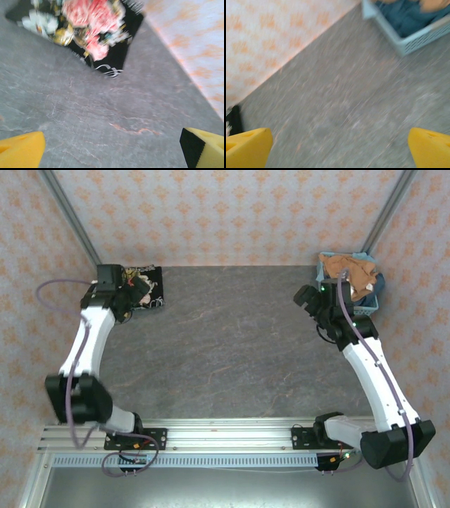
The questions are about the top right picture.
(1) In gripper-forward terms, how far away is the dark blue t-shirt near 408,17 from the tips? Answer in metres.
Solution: 0.280 metres
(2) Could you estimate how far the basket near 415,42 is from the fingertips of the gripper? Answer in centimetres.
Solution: 30.4 centimetres
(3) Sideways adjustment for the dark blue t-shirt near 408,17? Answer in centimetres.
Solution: Right by 15.9 centimetres
